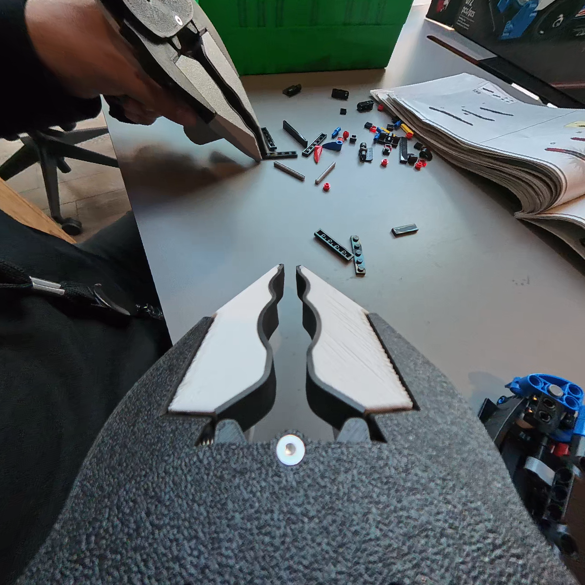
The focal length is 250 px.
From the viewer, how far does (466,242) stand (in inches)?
9.00

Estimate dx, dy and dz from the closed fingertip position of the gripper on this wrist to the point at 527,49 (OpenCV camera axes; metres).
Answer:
(0.389, -0.388, 0.253)

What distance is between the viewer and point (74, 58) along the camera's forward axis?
18.9 cm

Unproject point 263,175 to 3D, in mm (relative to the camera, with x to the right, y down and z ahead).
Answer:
(-30, -123, 259)

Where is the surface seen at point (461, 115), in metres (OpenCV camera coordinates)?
(0.207, -0.217, 0.301)

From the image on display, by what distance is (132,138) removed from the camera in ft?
0.908

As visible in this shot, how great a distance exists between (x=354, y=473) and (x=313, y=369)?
2.9 centimetres

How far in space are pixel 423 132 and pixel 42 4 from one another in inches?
14.14

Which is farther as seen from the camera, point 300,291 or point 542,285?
point 542,285

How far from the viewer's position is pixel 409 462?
0.050m

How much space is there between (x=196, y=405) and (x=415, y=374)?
0.062 metres

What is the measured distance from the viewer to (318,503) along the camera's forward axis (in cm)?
4.4

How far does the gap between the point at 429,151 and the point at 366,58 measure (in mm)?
220

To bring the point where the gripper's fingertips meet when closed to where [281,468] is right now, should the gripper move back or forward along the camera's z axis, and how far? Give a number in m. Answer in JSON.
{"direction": "back", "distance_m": 0.104}

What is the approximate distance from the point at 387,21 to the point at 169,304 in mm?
472

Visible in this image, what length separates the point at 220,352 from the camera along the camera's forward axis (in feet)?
0.260

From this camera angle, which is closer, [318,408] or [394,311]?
[318,408]

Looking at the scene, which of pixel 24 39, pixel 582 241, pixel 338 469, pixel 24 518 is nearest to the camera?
pixel 338 469

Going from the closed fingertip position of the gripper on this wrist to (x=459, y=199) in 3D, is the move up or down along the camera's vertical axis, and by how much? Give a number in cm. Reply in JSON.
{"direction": "up", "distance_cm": 8.4}

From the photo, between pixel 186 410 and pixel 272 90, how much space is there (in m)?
0.422

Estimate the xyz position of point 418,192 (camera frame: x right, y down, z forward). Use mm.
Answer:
(132, -105, 259)

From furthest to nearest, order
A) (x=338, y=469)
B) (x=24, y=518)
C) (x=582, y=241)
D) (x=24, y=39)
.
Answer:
(x=582, y=241) → (x=24, y=39) → (x=24, y=518) → (x=338, y=469)

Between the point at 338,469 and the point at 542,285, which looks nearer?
the point at 338,469

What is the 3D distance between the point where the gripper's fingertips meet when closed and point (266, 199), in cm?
12.2

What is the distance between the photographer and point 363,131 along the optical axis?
30.8 centimetres

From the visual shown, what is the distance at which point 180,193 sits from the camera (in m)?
0.240

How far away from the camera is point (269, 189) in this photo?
0.249m
